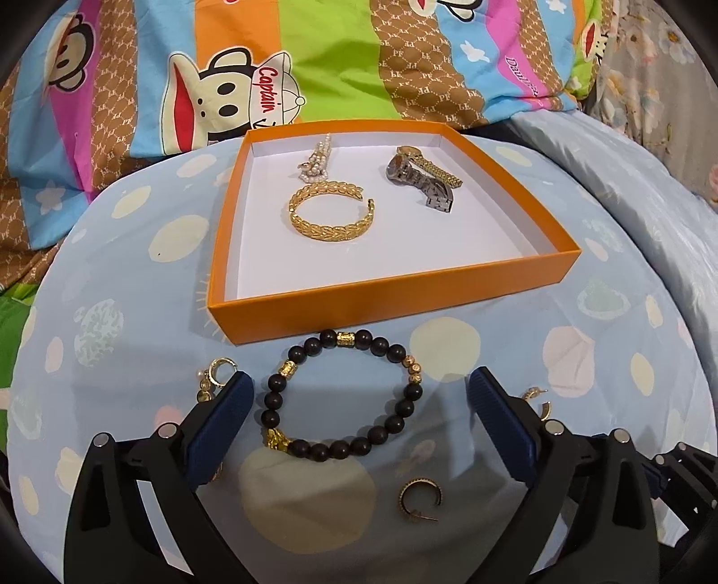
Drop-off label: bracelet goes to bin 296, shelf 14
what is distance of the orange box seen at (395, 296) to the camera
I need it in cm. 11.8
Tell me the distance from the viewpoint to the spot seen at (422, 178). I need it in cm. 20.5
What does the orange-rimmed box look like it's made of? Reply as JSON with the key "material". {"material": "cardboard"}
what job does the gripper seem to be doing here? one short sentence It seems to be sorting jewelry into a box.
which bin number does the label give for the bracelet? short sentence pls The bracelet goes to bin 296.
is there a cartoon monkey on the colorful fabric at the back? Yes, there is.
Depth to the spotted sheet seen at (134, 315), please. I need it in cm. 12.7
